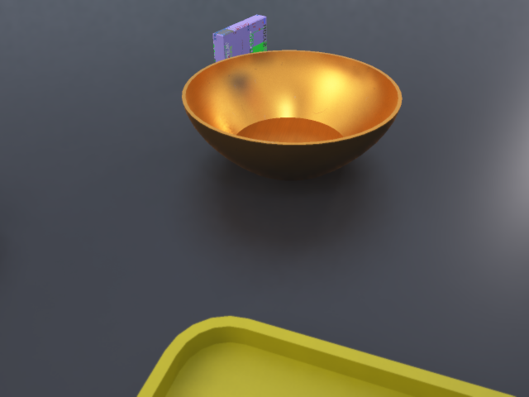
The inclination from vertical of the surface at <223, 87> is 29°.
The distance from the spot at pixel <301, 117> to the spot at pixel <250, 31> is 4.6 inches.
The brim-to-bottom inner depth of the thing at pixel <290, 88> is 1.4 inches.
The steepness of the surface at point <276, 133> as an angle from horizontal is 0°.
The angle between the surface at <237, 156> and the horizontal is 59°.
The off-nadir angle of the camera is 52°.
